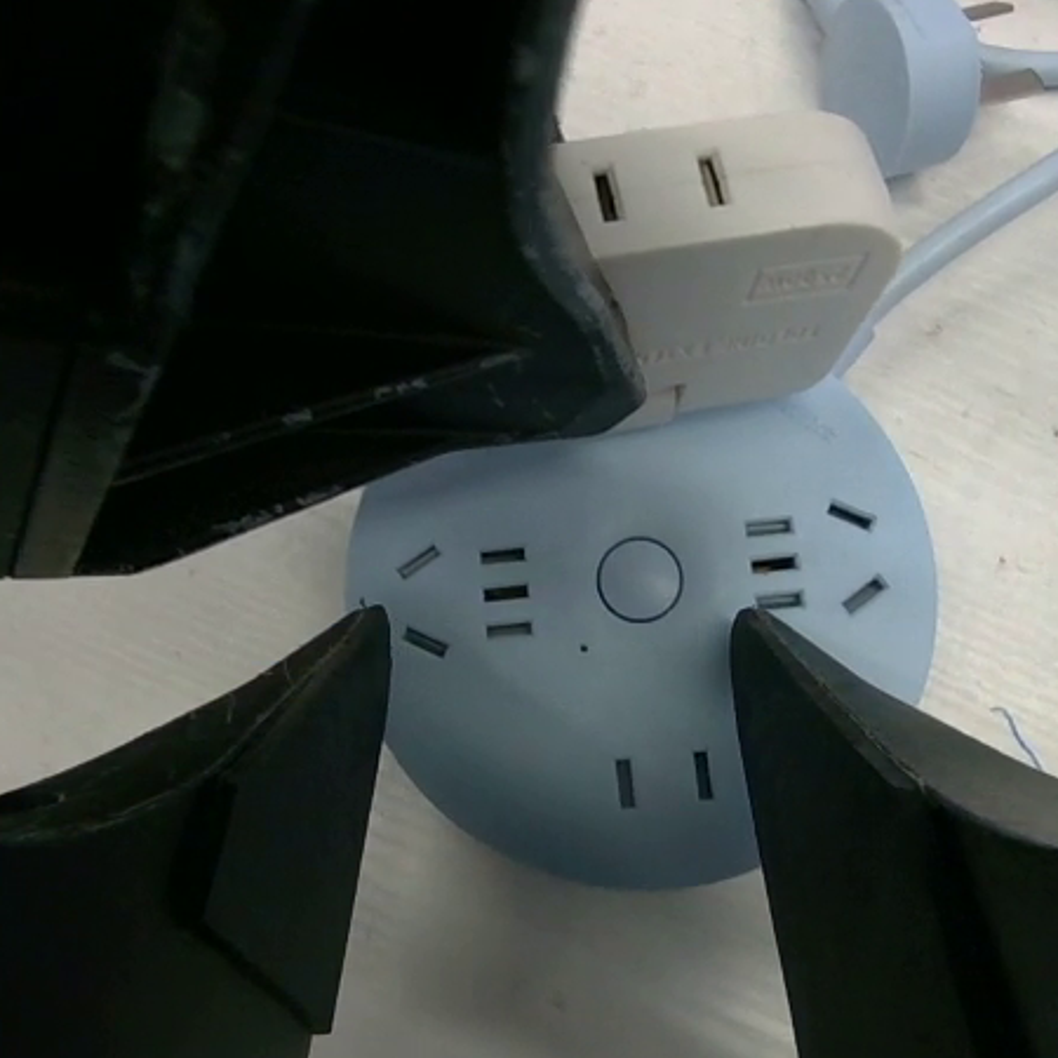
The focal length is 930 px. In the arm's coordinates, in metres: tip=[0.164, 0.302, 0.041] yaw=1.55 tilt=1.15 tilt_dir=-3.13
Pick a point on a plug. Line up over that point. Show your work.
Plug: pixel (744, 240)
Where the gripper would land: (561, 641)
Error right in the image ≈ 0.025 m
Error up in the image ≈ 0.038 m
Image right, in the arm's axes = (cos(yaw), sin(yaw)) = (cos(1.55), sin(1.55)) = (0.021, 1.000)
Image up, in the arm's axes = (-sin(yaw), cos(yaw)) = (-1.000, 0.021)
Move = error right × image right + error up × image up = 0.025 × (0.021, 1.000) + 0.038 × (-1.000, 0.021) = (-0.037, 0.026) m
New position = tip + move = (0.164, 0.302) + (-0.037, 0.026) = (0.127, 0.328) m
Length of the move = √((-0.037)² + 0.026²) = 0.045 m
Lined up to begin with (within 0.02 m)? 0.045 ≥ 0.02, so no
